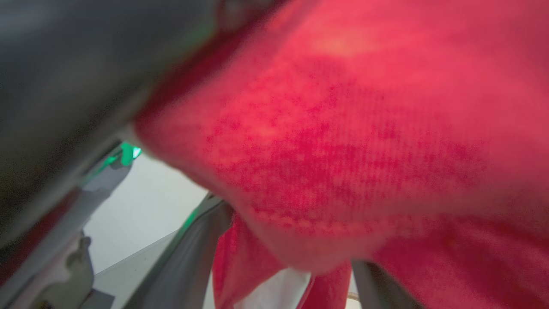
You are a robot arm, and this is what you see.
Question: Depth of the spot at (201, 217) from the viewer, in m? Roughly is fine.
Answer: 0.08 meters

